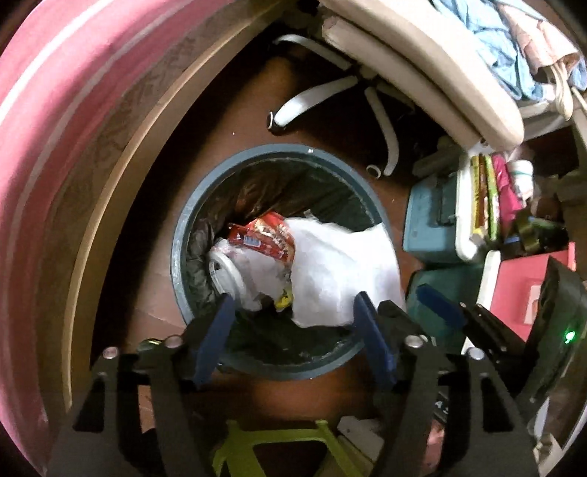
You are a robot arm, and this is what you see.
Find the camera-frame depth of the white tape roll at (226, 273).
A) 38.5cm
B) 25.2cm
A) 38.5cm

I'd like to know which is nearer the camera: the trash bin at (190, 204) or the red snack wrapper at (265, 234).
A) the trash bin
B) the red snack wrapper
A) the trash bin

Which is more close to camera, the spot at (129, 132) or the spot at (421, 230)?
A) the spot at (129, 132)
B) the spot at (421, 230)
A) the spot at (129, 132)

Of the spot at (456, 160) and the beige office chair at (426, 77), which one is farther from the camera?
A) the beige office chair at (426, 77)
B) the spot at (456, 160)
B) the spot at (456, 160)

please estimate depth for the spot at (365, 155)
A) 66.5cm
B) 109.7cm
A) 66.5cm

